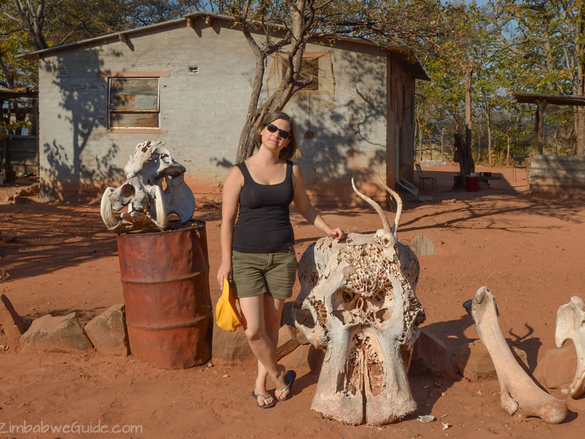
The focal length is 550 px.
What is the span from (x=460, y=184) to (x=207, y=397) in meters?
14.9

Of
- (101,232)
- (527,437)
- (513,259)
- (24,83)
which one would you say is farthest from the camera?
(24,83)

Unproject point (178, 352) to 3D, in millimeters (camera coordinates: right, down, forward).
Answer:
(-853, 999, 4101)

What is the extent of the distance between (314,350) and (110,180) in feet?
34.3

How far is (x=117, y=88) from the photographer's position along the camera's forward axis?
13119mm

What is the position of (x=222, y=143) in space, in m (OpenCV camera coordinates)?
(-1.65, -1.78, 12.89)

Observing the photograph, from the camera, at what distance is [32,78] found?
966 inches

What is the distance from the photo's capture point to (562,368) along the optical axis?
3740mm

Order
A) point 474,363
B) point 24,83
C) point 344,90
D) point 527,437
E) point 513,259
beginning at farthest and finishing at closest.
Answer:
point 24,83, point 344,90, point 513,259, point 474,363, point 527,437

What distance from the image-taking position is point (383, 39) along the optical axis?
11.9 metres

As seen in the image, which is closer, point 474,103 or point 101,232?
point 101,232

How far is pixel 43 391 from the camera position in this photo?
12.2 ft

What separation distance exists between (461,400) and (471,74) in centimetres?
2208

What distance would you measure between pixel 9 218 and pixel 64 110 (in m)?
3.37

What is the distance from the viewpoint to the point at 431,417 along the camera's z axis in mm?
3319

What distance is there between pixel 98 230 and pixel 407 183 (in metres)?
8.08

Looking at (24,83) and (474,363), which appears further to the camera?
(24,83)

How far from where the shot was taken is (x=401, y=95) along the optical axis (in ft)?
48.4

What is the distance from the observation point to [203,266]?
4153mm

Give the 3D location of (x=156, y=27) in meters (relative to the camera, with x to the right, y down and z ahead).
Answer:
(-3.14, -4.43, 12.62)

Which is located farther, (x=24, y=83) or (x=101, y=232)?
(x=24, y=83)

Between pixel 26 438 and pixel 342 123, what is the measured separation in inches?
410

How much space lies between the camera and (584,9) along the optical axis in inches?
695
